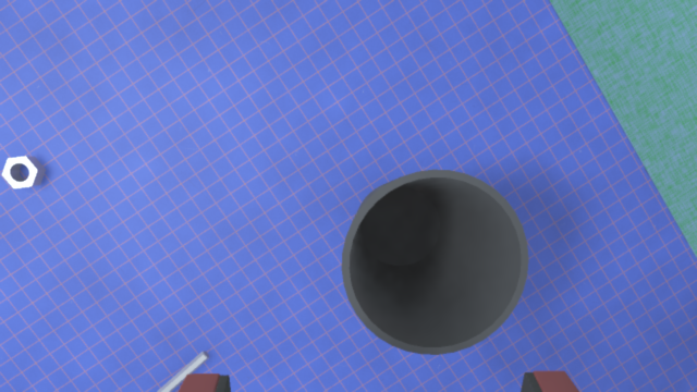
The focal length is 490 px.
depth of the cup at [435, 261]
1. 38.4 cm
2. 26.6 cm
2. 26.6 cm
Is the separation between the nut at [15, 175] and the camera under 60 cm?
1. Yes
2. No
1. Yes
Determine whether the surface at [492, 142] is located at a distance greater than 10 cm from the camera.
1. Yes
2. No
1. Yes
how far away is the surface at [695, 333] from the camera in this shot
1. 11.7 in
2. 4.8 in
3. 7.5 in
1. 11.7 in
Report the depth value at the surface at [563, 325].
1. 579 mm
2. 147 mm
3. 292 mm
3. 292 mm
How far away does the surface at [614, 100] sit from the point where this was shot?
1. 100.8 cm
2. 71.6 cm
1. 100.8 cm
